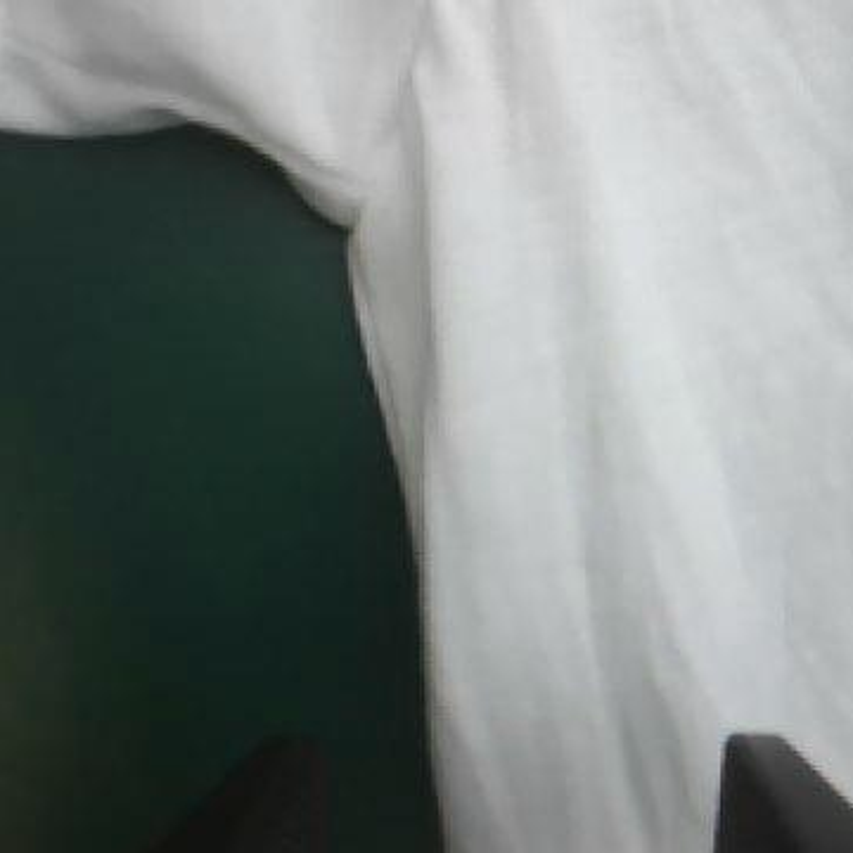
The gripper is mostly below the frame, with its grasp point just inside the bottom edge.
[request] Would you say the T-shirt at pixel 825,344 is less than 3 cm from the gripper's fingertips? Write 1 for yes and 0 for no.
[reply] 0
